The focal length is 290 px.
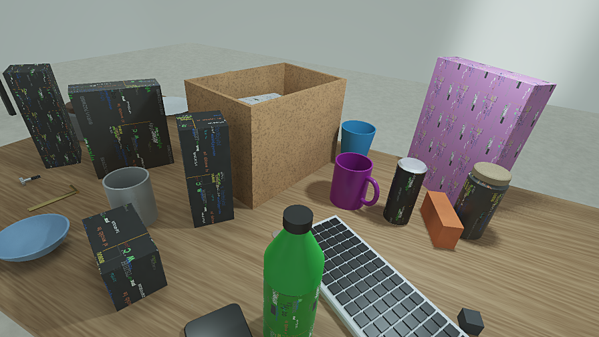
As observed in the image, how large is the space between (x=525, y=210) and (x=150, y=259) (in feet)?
2.51

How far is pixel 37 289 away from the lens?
1.364ft

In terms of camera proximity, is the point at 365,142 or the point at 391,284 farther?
the point at 365,142

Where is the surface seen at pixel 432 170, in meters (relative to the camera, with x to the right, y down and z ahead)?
(0.314, 0.006, 0.685)

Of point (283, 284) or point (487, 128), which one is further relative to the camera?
point (487, 128)

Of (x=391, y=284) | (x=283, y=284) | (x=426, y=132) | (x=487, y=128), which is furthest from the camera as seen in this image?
(x=426, y=132)

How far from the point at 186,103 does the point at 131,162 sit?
44.3cm

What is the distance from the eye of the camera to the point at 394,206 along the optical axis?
56.3 centimetres

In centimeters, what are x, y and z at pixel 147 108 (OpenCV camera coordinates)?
(-33.0, -13.0, 62.9)

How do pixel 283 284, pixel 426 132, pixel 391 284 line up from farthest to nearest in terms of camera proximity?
pixel 426 132 → pixel 391 284 → pixel 283 284

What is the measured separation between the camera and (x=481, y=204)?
1.696ft

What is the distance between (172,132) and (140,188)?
16.21 inches

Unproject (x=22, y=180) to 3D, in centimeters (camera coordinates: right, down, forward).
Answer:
(-57.2, 2.6, 59.7)

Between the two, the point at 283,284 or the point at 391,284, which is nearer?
the point at 283,284

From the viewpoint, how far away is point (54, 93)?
1.984ft

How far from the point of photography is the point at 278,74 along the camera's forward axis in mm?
773

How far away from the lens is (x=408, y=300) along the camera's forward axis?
424 mm

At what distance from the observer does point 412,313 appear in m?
0.41

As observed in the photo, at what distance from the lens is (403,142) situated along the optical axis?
2.67 meters

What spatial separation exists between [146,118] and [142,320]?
1.378ft

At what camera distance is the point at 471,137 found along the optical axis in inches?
22.74

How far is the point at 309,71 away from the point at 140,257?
1.828 feet

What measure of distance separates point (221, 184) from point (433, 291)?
393mm
